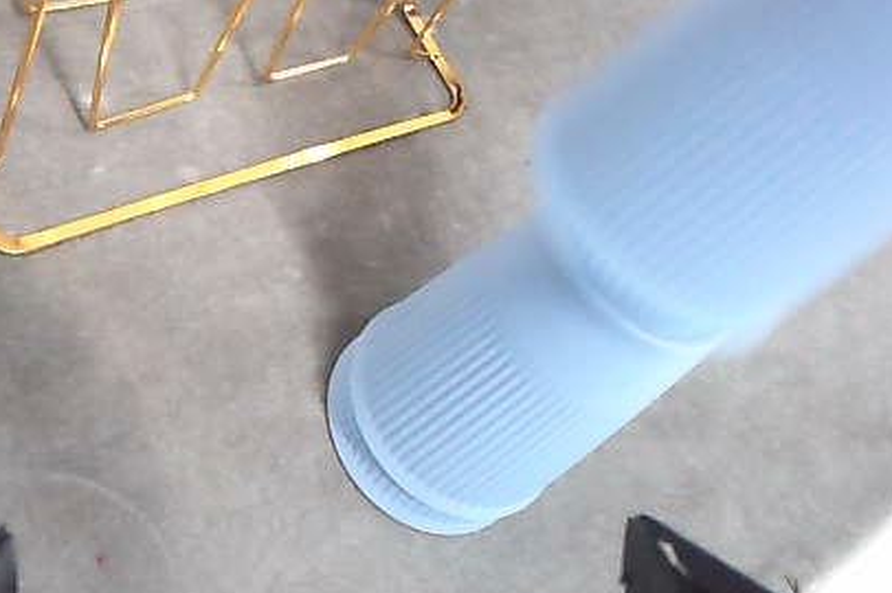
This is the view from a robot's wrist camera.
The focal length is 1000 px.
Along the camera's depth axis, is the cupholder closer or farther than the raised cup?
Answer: Farther.
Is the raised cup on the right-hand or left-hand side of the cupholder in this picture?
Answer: Right.
